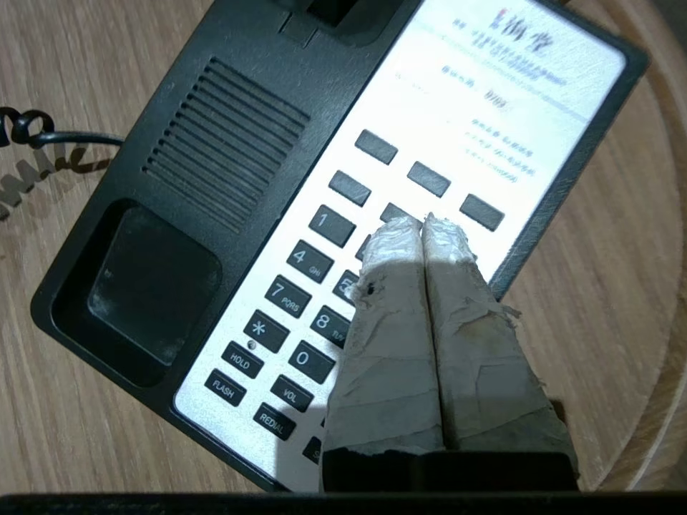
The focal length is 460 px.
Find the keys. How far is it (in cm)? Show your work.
Location: (321, 265)
Endpoints: (293, 250), (327, 273)
Size in the image = sqrt((327 - 293)**2 + (273 - 250)**2) = 41 px
True size ~ 1.5 cm
Distance from the camera = focal length * true size / size in the image = 460 * 1.5 / 41 = 16.8 cm
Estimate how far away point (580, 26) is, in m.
0.157
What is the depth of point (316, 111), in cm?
16.2
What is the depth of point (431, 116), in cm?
16.2
